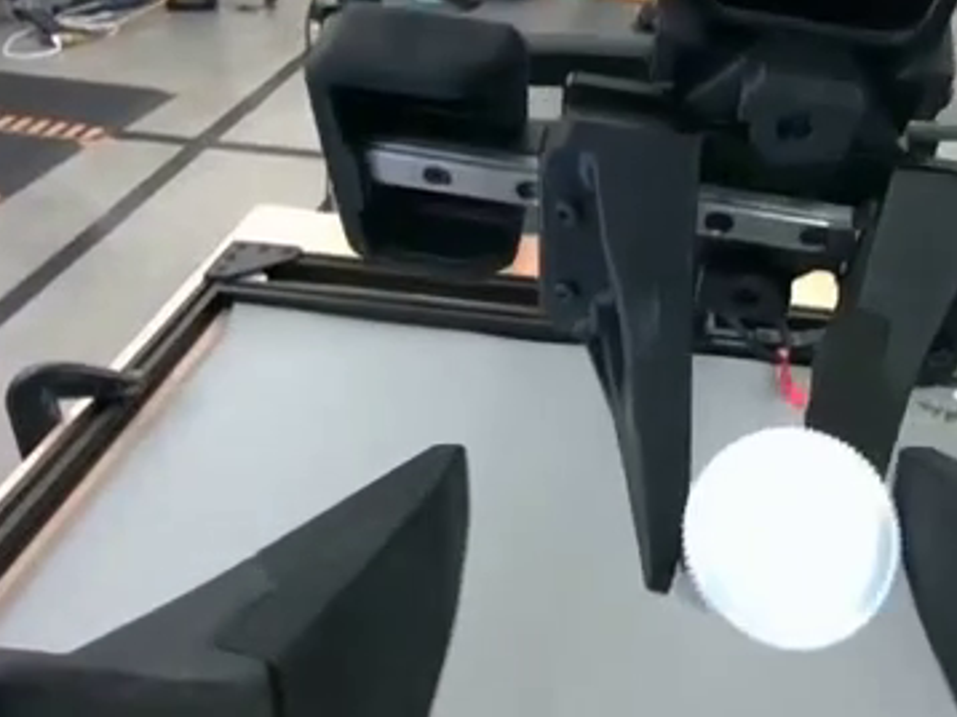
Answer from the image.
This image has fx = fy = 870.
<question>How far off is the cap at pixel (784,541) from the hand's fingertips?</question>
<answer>1.4 centimetres</answer>
